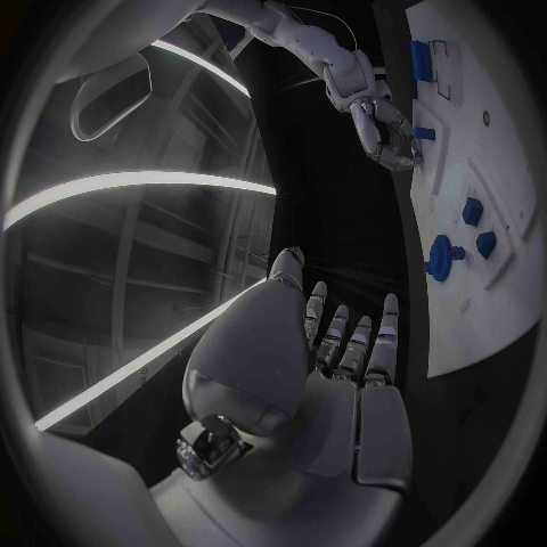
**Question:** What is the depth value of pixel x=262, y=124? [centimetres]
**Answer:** about 134.3 centimetres

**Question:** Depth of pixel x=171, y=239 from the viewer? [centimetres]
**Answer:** about 181.6 centimetres

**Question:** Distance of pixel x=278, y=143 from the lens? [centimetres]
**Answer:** about 141.0 centimetres

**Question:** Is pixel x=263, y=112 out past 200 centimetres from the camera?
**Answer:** nope

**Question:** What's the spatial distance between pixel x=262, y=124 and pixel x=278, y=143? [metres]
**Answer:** about 0.238 metres

